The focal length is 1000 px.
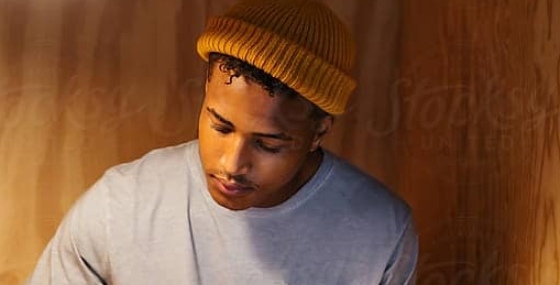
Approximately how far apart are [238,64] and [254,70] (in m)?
0.03

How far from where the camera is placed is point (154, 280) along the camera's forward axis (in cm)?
176

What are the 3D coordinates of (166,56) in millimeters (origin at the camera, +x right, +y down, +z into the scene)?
(-239, -181, 2108)

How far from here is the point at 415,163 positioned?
2.10m

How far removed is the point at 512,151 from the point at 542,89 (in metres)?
0.14

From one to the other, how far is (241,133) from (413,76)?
0.62 metres

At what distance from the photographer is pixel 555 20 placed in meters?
1.56

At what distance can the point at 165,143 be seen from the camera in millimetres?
2090

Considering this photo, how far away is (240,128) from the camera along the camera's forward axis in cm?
161

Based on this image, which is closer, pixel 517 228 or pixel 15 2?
pixel 517 228

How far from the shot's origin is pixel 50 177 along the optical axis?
206 cm

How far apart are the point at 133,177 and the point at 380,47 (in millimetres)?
656

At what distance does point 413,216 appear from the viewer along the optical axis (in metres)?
2.01

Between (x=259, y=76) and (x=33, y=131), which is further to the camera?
(x=33, y=131)

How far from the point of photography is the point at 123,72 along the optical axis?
209 centimetres

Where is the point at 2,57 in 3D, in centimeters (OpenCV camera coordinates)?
(-58, -18, 205)

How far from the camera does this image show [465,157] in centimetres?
188

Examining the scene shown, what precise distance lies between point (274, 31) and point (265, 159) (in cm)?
21

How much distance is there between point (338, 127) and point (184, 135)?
0.33 m

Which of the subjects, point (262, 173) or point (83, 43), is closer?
point (262, 173)

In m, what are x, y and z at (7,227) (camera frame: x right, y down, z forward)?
(-0.57, 0.18, 2.04)
